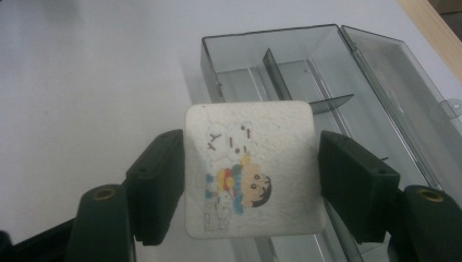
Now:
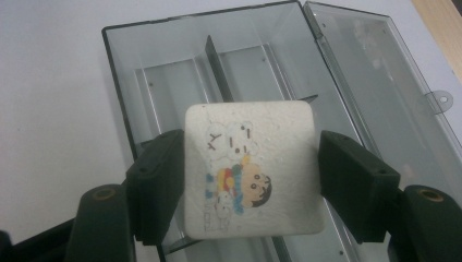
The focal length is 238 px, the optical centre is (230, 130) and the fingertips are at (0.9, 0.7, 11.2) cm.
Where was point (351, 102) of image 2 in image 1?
[386, 101]
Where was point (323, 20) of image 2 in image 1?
[354, 40]
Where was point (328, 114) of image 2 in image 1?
[364, 112]
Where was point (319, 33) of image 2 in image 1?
[354, 46]
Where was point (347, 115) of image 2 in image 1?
[384, 114]
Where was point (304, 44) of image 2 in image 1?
[339, 58]
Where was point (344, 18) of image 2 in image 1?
[370, 40]
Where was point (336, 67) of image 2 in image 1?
[369, 72]
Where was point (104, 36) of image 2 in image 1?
[203, 44]
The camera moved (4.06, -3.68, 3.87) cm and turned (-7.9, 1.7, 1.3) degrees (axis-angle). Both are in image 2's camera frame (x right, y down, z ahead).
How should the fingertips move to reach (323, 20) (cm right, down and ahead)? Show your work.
Match in image 1: (354, 40)
Lens distortion: small, but the point shifts too little to triangulate reliably
Depth by eye ≈ 18.6 cm
Right of the camera = (x - centre x) · depth / focal length = (323 - 230) · 18.6 / 238 = 7.3 cm
Down from the camera = (y - centre y) · depth / focal length = (20 - 130) · 18.6 / 238 = -8.6 cm
Offset = (right, down, depth) - fingertips = (7.3, -8.6, 18.6) - (0.9, 0.7, 11.2) = (6.4, -9.3, 7.4) cm
Would closing now pinch that exact spot? no
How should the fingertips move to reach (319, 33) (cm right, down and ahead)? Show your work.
Match in image 1: (354, 46)
Lens distortion: small
Without the rotation = (354, 46) rotated by (7.9, -1.7, -1.3) degrees = (350, 6)
Parallax in x = 350 - 319 = 31 px
Pixels from centre = 350 - 230 = 120 px
Depth = (focal length · move right - pixels from centre · move ahead) / parallax = (238 · 4.06 - 120 · 3.87) / 31 = (966.28 - 464.4) / 31 = 501.88 / 31 = 16.2 cm
Right of the camera = (x - centre x) · depth / focal length = (319 - 230) · 16.2 / 238 = 6.1 cm
Down from the camera = (y - centre y) · depth / focal length = (33 - 130) · 16.2 / 238 = -6.6 cm
Offset = (right, down, depth) - fingertips = (6.1, -6.6, 16.2) - (0.9, 0.7, 11.2) = (5.2, -7.3, 5.0) cm
Would closing now pinch that exact spot? no
